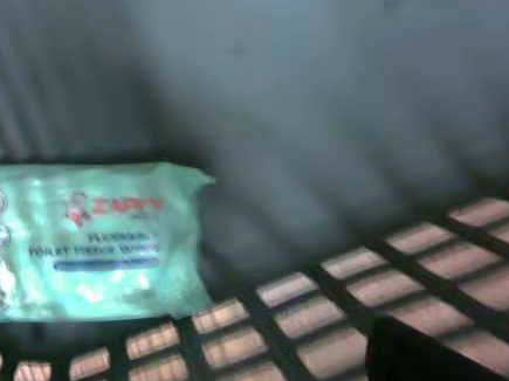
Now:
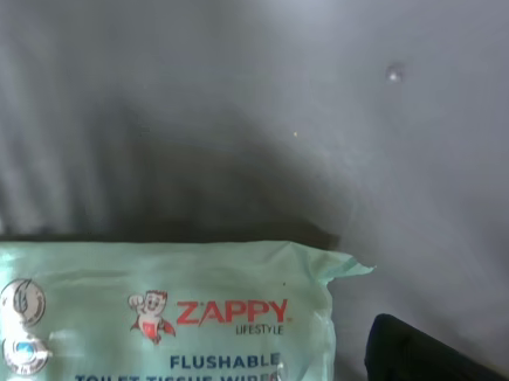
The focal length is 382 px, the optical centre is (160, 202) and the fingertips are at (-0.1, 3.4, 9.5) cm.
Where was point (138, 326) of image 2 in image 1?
[68, 215]
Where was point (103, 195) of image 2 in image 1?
[48, 131]
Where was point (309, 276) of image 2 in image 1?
[177, 183]
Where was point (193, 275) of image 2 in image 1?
[102, 184]
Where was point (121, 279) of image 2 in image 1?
[56, 187]
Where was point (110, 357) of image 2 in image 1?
[50, 235]
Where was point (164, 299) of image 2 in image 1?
[85, 198]
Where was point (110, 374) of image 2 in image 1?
[50, 246]
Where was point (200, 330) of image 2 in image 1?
[107, 217]
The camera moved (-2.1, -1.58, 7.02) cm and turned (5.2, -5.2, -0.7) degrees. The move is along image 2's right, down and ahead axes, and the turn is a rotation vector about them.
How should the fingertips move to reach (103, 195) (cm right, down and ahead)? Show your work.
Match in image 1: (48, 131)
Lens distortion: small
With the camera's turn undone = (48, 131) rotated by (-5.2, 5.2, 0.7) degrees = (87, 166)
Shift in y = 166 - 195 = -29 px
Pixels from centre = 166 - 202 = -36 px
Depth = (focal length · move down - pixels from centre · move ahead) / shift = (382 · (-1.58) - (-36) · 7.02) / (-29) = (-603.56 - (-252.72)) / (-29) = -350.84 / (-29) = 12.1 cm
Right of the camera = (x - centre x) · depth / focal length = (103 - 160) · 12.1 / 382 = -1.8 cm
Down from the camera = (y - centre y) · depth / focal length = (195 - 202) · 12.1 / 382 = -0.2 cm
Offset = (right, down, depth) - fingertips = (-1.8, -0.2, 12.1) - (-0.1, 3.4, 9.5) = (-1.7, -3.6, 2.6) cm
Would the fingertips close on that exact spot? no
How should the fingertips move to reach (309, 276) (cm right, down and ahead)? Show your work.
Match in image 1: (177, 183)
Lens distortion: small
With the camera's turn undone = (177, 183) rotated by (-5.2, 5.2, 0.7) degrees = (212, 218)
Shift in x = 212 - 309 = -97 px
Pixels from centre = 212 - 160 = 52 px
Depth = (focal length · move right - pixels from centre · move ahead) / shift = (382 · (-2.1) - 52 · 7.02) / (-97) = (-802.2 - 365.04) / (-97) = -1167.24 / (-97) = 12.0 cm
Right of the camera = (x - centre x) · depth / focal length = (309 - 160) · 12.0 / 382 = 4.7 cm
Down from the camera = (y - centre y) · depth / focal length = (276 - 202) · 12.0 / 382 = 2.3 cm
Offset = (right, down, depth) - fingertips = (4.7, 2.3, 12.0) - (-0.1, 3.4, 9.5) = (4.8, -1.1, 2.5) cm
Would the fingertips close on that exact spot? no
